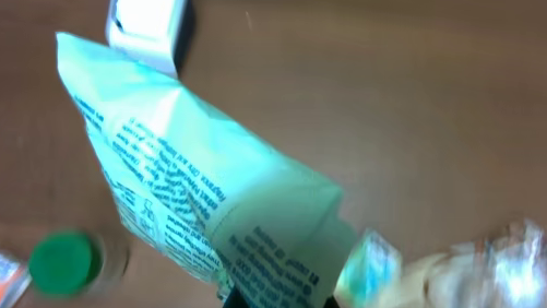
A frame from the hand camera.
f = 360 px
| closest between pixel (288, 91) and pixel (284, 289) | Pixel (284, 289). |
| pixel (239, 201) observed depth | 7 centimeters. |
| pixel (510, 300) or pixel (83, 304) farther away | Pixel (83, 304). |
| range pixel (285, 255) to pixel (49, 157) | 52 centimeters. |
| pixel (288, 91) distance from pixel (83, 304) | 37 centimeters. |
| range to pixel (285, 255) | 7 centimeters. |
